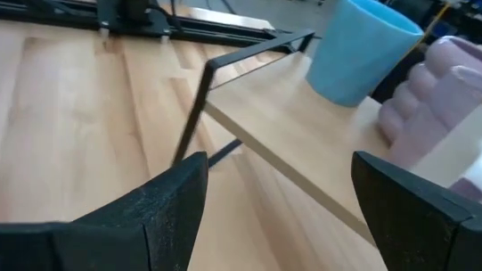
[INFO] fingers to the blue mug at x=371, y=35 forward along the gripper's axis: 17.8 centimetres
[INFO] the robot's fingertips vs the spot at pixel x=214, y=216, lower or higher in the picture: Higher
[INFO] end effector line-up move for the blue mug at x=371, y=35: Right 9.6 centimetres, then up 2.9 centimetres
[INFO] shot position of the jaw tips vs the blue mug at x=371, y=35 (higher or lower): Lower
